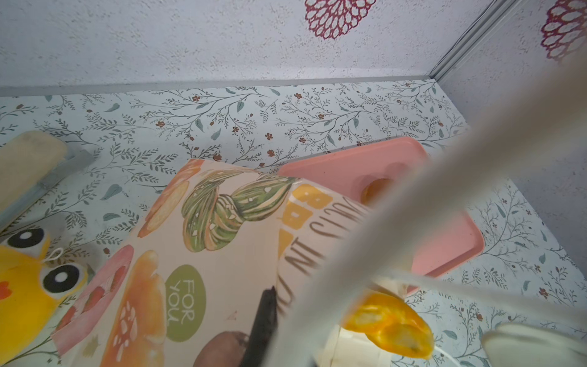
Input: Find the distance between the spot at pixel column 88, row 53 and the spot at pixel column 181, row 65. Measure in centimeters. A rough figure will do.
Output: About 16 cm.
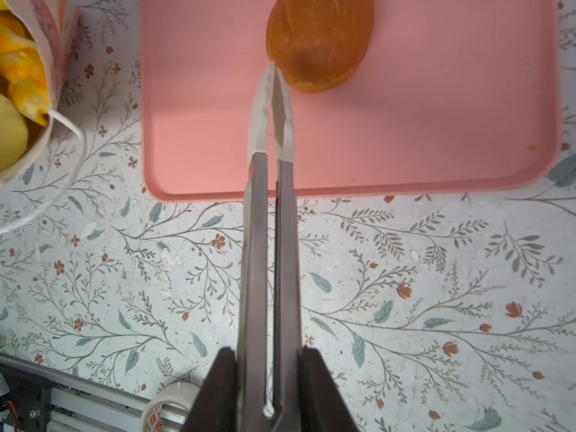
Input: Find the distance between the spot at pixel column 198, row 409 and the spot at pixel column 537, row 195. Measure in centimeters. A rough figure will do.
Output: About 28 cm.
